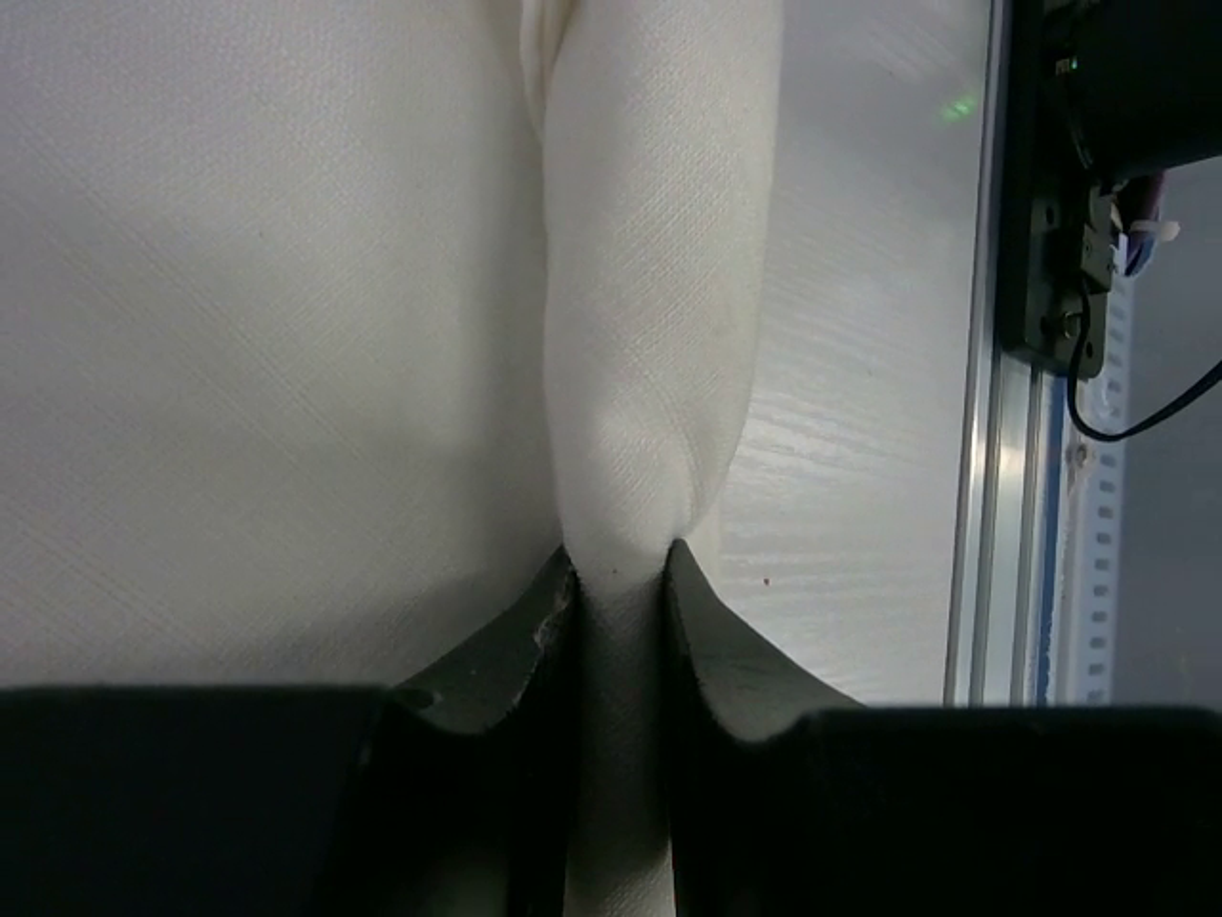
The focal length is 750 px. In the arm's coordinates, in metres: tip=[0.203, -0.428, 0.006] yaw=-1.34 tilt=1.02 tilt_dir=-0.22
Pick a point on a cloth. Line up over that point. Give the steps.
Cloth: pixel (379, 285)
Where the gripper would land: (601, 553)
Gap right in the image ≈ -0.046 m
Gap up in the image ≈ 0.049 m
Image right, in the arm's axes = (cos(yaw), sin(yaw)) = (cos(-1.34), sin(-1.34)) = (0.229, -0.973)
Image up, in the arm's axes = (-sin(yaw), cos(yaw)) = (0.973, 0.229)
Move = gap right × image right + gap up × image up = -0.046 × (0.229, -0.973) + 0.049 × (0.973, 0.229) = (0.037, 0.056) m
New position = tip + move = (0.203, -0.428) + (0.037, 0.056) = (0.240, -0.372) m
Length of the move = √(0.037² + 0.056²) = 0.067 m
Lined up to begin with (within 0.02 m)? 0.067 ≥ 0.02, so no
